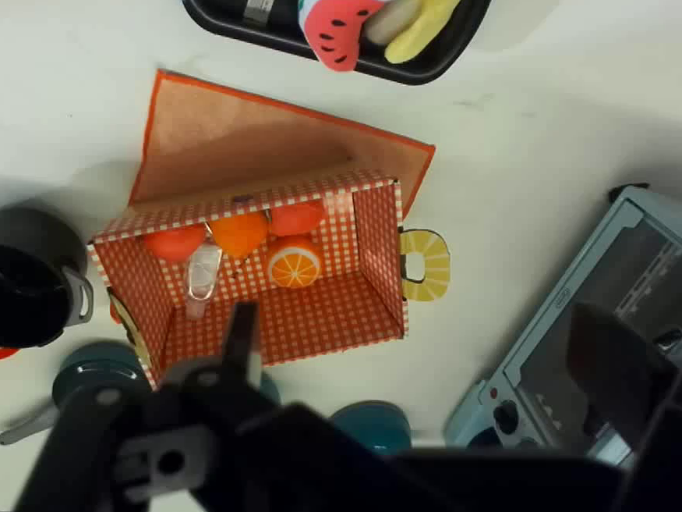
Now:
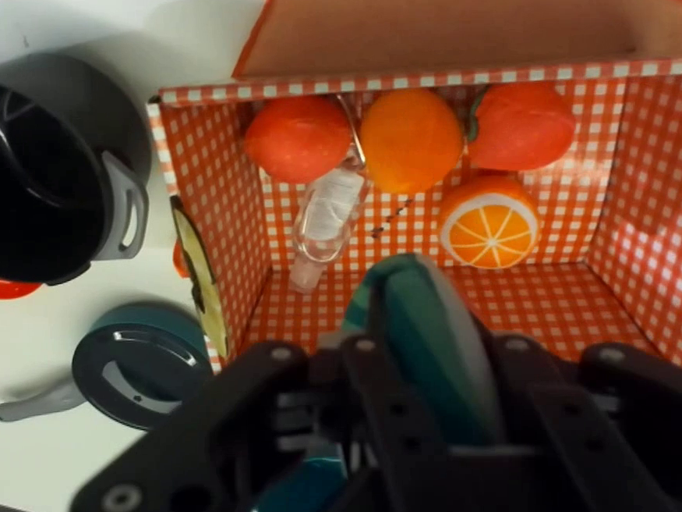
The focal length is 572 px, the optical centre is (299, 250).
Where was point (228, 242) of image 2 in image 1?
[143, 301]
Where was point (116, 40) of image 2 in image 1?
[54, 192]
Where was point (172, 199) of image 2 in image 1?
[108, 288]
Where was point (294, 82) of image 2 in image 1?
[162, 223]
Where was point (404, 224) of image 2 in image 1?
[249, 267]
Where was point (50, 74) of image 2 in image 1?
[21, 226]
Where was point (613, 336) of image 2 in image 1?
[371, 313]
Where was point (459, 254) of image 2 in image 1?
[279, 282]
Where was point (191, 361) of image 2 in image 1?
[133, 376]
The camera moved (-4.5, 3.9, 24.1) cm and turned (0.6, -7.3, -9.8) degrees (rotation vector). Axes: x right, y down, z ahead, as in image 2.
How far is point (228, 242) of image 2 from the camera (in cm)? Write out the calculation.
In image 1: (143, 301)
Lens distortion: small
Without the rotation = (143, 301) rotated by (-0.6, 7.3, 9.8) degrees = (212, 285)
Disparity in y = 285 − 242 = 43 px
Pixels from centre = 285 − 250 = 35 px
Depth = (focal length × move down − pixels from centre × move ahead) / disparity = (572 × 3.9 − 35 × 24.1) / 43 = (2230.8 − 843.5) / 43 = 1387.3 / 43 = 32.3 cm
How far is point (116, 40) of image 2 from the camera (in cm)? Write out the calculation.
In image 1: (54, 192)
Lens distortion: small
Without the rotation = (54, 192) rotated by (-0.6, 7.3, 9.8) degrees = (148, 167)
Disparity in y = 167 − 40 = 127 px
Pixels from centre = 167 − 250 = -83 px
Depth = (focal length × move down − pixels from centre × move ahead) / disparity = (572 × 3.9 − (-83) × 24.1) / 127 = (2230.8 − (-2000.3)) / 127 = 4231.1 / 127 = 33.3 cm
